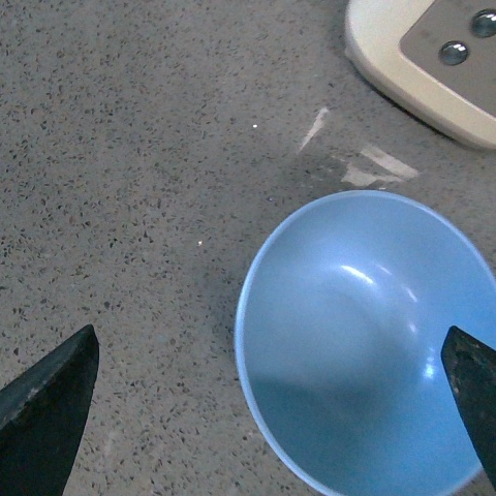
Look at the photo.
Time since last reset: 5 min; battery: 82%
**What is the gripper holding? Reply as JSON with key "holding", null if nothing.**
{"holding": null}

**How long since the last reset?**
It has been 5 minutes since the last reset.

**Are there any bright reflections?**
Yes, bright light reflections show on the shiny blue dish.

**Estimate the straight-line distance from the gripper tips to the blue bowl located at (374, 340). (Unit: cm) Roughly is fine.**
15cm.

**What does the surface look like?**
Grey with small speckles

